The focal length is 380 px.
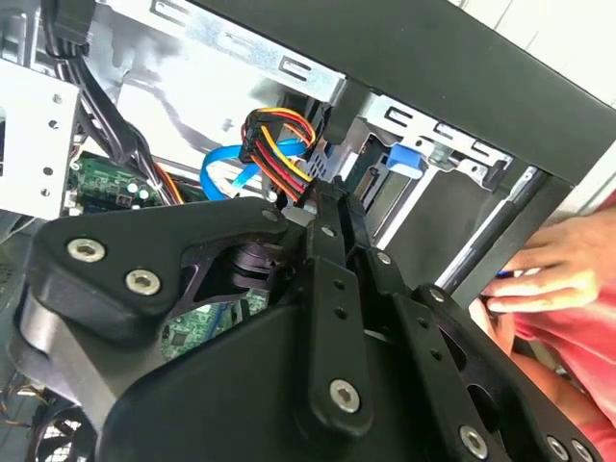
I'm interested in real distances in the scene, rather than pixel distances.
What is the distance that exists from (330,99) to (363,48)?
2.2cm

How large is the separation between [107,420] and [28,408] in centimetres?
39.5

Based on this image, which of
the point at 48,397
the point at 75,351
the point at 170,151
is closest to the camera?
the point at 75,351

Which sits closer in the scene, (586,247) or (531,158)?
(531,158)

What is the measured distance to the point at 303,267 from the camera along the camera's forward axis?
0.099m

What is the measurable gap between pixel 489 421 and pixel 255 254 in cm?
7.2

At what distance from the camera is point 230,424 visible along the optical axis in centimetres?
5.7

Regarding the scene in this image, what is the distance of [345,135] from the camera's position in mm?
154

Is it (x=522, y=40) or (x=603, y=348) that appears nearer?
(x=522, y=40)

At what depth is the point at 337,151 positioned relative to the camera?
0.205 m

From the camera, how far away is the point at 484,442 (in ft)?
0.214

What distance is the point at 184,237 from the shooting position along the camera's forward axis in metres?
0.085

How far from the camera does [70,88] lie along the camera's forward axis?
13.4 cm

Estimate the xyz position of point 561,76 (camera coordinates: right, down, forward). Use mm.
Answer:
(104, -62, 154)

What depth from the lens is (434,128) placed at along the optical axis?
6.33 inches

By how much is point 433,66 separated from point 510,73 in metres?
0.033

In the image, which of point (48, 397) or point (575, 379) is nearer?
point (48, 397)

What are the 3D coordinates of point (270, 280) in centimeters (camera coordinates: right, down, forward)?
(-1.0, 1.5, 11.2)

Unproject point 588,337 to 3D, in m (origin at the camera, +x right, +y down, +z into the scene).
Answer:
(0.441, 0.169, 0.589)

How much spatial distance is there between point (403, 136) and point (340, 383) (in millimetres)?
122

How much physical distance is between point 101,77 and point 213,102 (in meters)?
0.093

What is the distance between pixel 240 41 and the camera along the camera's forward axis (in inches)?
5.07

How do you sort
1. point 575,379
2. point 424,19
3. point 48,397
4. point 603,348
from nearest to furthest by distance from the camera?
1. point 424,19
2. point 48,397
3. point 603,348
4. point 575,379
